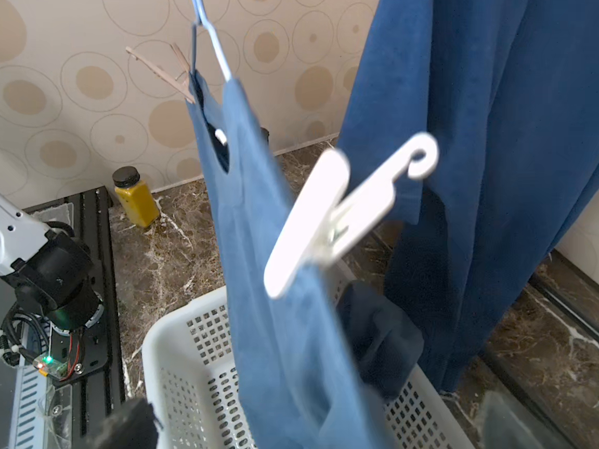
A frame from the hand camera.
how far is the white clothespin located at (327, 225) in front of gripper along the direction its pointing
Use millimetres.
Still 63mm.
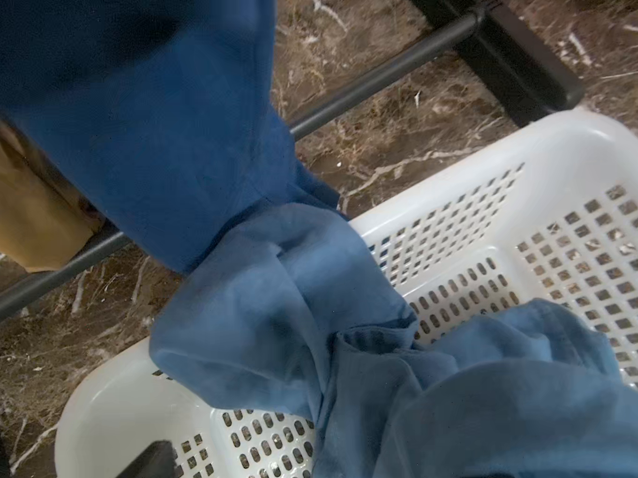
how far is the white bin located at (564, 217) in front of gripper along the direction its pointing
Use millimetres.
Still 150mm.
